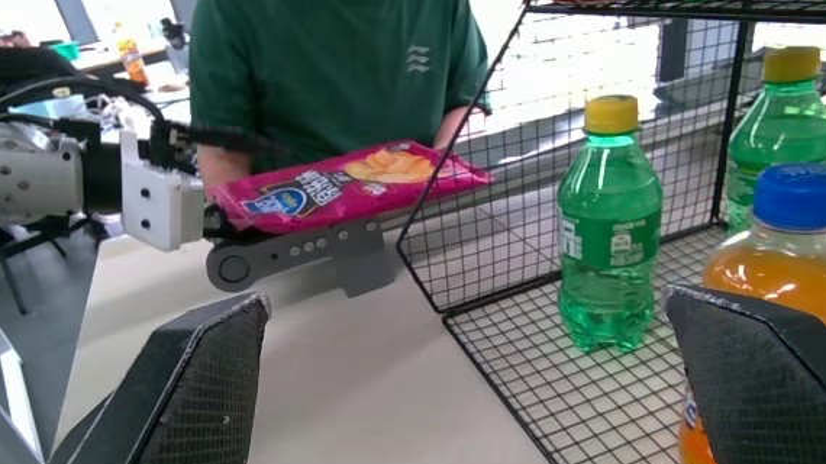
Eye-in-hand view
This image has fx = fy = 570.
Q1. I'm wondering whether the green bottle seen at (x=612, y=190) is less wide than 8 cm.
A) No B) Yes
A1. B) Yes

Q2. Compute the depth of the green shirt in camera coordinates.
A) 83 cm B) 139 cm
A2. A) 83 cm

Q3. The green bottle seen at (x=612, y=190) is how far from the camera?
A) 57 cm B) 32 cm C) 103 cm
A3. B) 32 cm

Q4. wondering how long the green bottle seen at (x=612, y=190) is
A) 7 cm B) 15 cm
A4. B) 15 cm

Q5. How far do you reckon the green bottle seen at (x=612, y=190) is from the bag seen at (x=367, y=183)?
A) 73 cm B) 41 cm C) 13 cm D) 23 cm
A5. D) 23 cm

